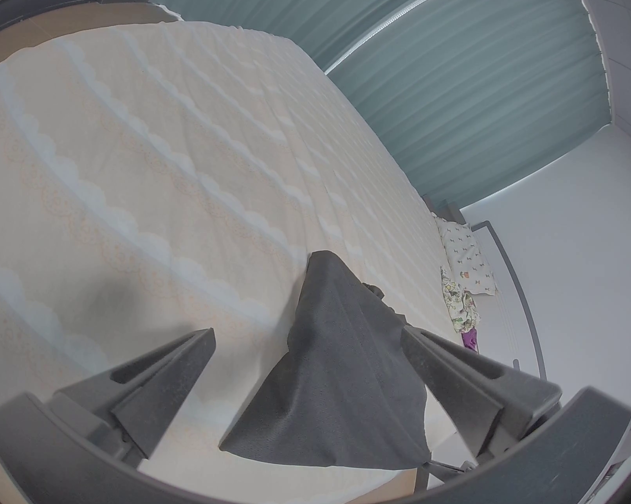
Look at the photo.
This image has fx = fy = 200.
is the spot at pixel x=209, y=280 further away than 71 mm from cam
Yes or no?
yes
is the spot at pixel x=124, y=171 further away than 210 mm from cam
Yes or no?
no
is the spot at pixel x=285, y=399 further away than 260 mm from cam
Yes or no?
no
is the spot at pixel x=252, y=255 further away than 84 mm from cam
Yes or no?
yes
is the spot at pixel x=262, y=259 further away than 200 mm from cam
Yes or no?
no
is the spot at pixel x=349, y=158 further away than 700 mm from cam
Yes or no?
no
